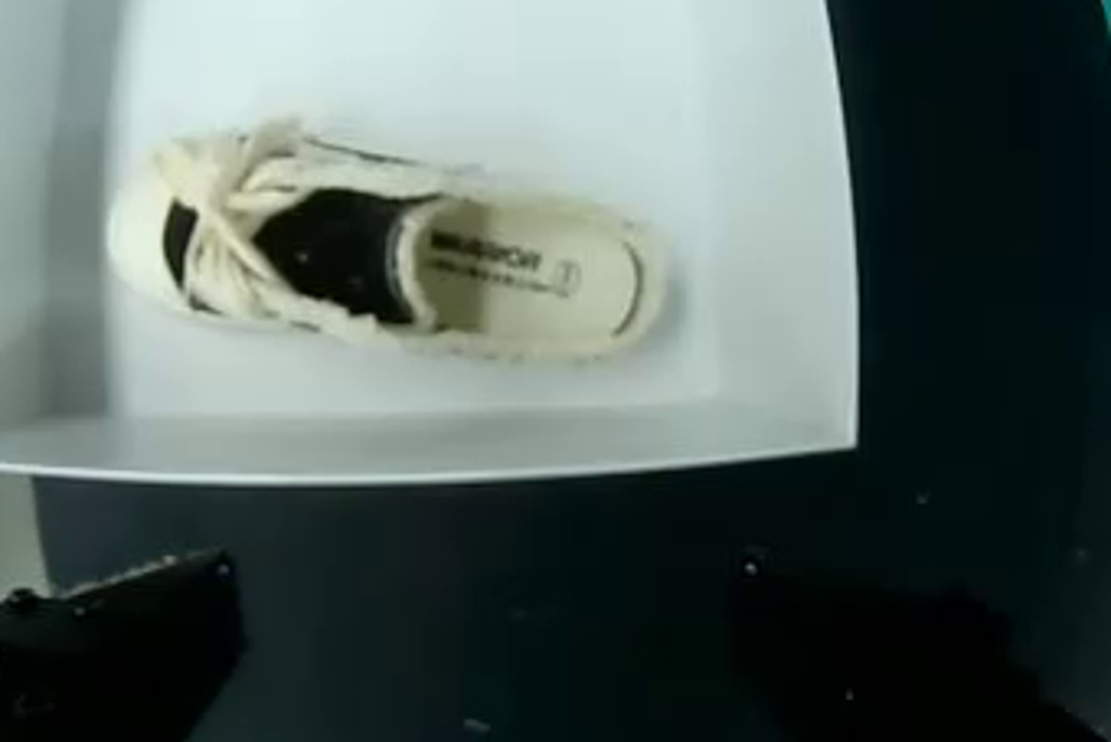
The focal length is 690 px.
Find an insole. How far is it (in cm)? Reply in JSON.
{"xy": [504, 272], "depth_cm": 31.7}
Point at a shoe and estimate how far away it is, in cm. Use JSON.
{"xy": [279, 227], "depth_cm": 27.6}
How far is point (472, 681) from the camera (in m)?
0.344
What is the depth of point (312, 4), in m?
0.336
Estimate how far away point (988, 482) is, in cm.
34.7
